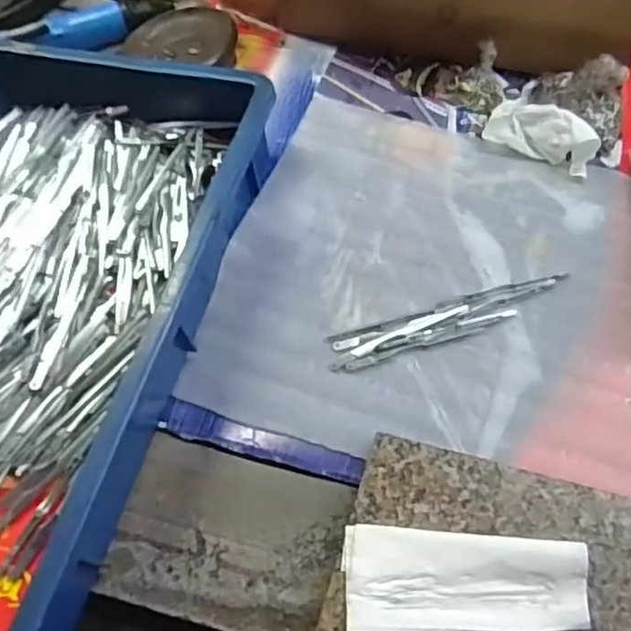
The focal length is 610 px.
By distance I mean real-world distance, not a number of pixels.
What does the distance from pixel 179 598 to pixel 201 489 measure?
0.216 feet

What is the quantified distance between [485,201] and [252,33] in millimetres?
309

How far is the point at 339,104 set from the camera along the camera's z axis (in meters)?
0.567

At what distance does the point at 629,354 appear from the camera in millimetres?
416

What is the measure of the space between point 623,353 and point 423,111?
28.5cm

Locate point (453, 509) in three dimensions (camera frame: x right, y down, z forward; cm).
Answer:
(8.3, 11.5, 35.6)

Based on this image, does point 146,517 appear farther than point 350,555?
Yes

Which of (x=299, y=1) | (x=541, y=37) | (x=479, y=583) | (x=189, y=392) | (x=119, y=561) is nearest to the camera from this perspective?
(x=479, y=583)

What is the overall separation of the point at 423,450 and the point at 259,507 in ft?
0.376

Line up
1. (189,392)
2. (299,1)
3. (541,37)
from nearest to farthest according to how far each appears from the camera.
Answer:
(189,392)
(541,37)
(299,1)

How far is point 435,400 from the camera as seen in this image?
1.389ft

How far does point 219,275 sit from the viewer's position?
1.592 ft

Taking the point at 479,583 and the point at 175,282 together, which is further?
the point at 175,282

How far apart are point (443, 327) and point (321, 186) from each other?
0.554 ft

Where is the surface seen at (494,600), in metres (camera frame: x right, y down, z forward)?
(0.099, 0.156, 0.327)

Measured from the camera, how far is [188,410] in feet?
1.452

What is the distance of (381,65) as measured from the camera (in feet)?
1.946

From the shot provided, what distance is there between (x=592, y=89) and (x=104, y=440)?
479 mm

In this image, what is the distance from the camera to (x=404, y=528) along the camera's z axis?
34.9cm

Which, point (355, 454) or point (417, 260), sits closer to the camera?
point (355, 454)

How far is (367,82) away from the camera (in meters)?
0.584

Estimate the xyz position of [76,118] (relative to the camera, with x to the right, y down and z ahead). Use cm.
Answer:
(-20.9, -17.6, 57.2)

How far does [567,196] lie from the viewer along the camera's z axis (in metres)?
0.494
